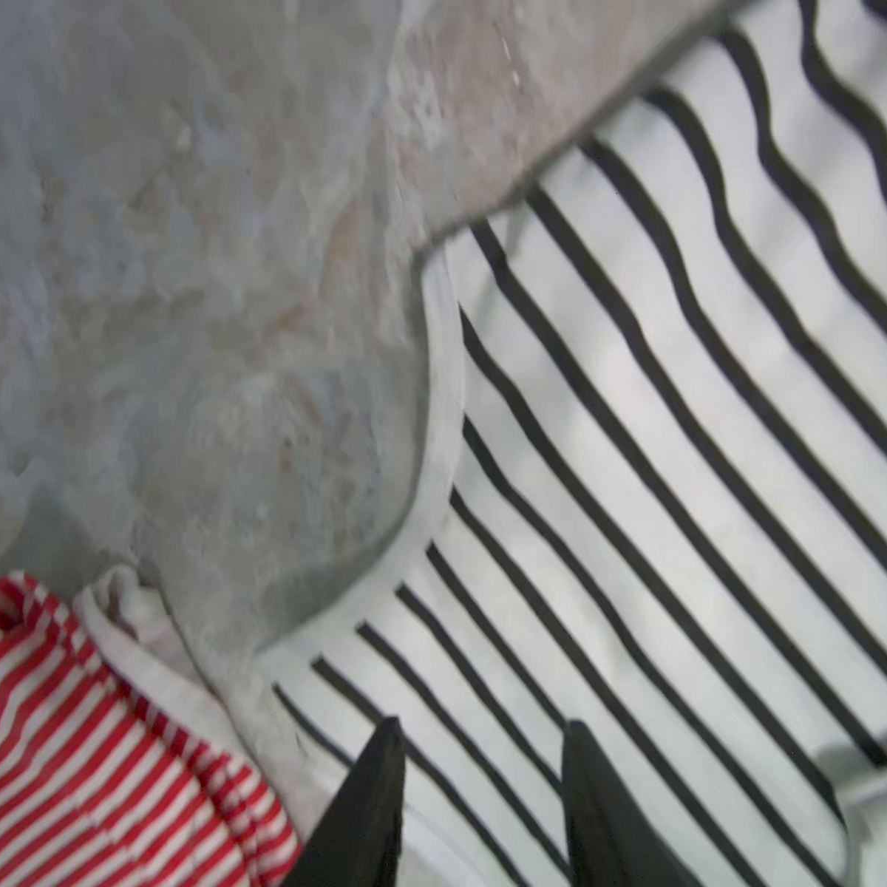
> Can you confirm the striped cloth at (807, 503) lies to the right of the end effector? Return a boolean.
True
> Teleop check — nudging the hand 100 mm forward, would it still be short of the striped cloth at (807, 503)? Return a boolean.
False
